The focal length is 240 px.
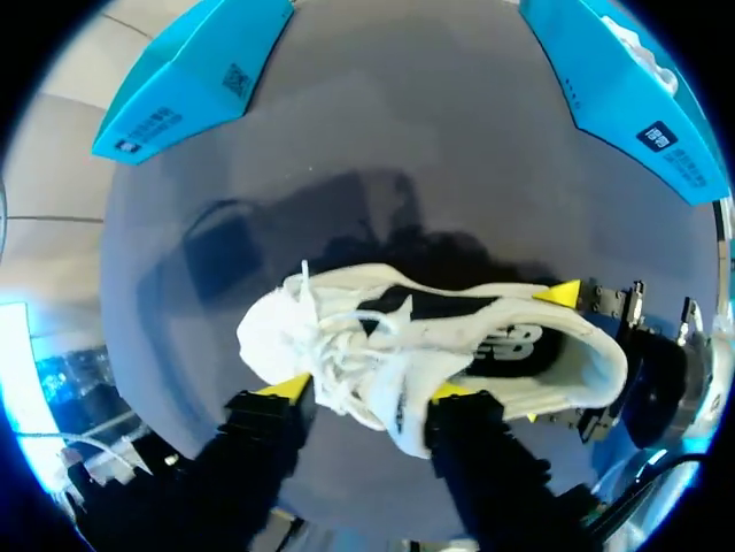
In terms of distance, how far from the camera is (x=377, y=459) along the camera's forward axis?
226mm

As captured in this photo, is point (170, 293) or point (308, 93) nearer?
point (308, 93)

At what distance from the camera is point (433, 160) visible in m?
0.195

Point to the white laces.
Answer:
(327, 345)

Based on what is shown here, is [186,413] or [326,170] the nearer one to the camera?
[326,170]

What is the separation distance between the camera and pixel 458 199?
193 millimetres

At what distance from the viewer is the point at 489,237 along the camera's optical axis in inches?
7.46

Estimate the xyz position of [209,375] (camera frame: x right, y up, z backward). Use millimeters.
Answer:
(-215, -129, -267)

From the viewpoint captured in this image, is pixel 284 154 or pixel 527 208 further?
pixel 284 154

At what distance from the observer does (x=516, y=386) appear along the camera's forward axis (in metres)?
0.145

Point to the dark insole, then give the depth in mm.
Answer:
(505, 345), 160 mm

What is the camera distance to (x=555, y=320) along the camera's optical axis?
114 millimetres

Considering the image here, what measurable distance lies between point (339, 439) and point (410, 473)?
0.317ft

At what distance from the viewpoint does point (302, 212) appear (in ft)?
0.731

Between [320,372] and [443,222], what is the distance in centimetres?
15.3

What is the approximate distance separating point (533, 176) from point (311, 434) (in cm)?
36.1

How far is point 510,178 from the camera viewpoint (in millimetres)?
181

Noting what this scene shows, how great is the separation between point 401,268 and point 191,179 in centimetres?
31.0

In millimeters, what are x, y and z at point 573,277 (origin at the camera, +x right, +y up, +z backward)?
(203, 4, -172)

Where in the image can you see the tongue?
(396, 397)
